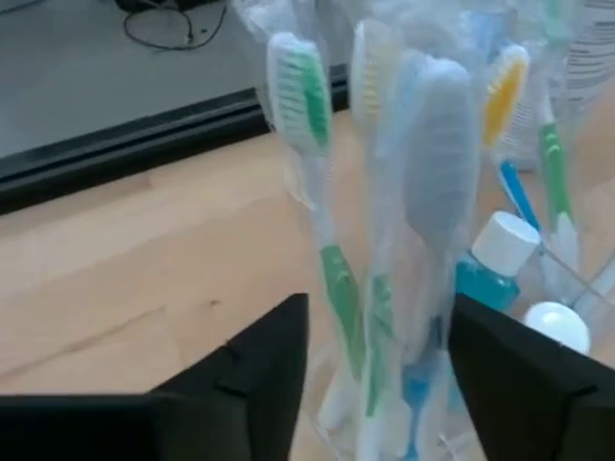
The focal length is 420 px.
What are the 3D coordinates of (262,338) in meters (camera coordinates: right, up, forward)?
(-0.008, -0.020, 0.079)

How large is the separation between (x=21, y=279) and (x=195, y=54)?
72.22 inches

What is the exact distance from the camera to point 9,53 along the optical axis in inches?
75.19

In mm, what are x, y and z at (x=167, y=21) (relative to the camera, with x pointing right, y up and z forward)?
(-670, 1006, 2041)

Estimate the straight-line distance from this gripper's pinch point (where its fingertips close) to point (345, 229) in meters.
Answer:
0.175

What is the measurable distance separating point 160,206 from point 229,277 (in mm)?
78

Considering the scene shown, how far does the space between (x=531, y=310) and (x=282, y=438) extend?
4.24 inches

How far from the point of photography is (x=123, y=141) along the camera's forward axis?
312 mm

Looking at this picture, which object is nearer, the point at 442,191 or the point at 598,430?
the point at 598,430

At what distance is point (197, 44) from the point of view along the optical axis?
192.6 cm

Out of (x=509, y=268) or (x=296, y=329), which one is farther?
(x=509, y=268)

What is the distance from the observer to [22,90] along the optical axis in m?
1.758

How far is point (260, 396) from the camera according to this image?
64mm

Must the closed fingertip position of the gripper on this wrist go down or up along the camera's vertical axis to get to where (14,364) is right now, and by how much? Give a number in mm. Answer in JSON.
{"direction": "down", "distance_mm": 52}

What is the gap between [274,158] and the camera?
1.057 ft

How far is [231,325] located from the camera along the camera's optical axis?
0.799ft

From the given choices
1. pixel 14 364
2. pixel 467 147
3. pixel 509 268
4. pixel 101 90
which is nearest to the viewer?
pixel 467 147

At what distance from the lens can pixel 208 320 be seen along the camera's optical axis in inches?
9.69

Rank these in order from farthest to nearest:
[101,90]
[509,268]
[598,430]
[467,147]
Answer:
[101,90] → [509,268] → [467,147] → [598,430]

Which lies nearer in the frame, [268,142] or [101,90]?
[268,142]

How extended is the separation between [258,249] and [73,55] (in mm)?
2050

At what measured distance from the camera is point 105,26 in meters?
2.026

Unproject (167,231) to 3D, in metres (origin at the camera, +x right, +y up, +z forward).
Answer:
(-0.093, -0.001, 0.284)

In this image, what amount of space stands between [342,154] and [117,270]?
0.178 meters

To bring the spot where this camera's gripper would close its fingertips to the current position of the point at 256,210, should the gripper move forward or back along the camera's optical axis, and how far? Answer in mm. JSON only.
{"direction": "forward", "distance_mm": 185}

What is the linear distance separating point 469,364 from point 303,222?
0.671ft

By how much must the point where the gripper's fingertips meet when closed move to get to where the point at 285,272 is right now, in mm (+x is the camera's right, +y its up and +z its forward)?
(-32, -6, 155)
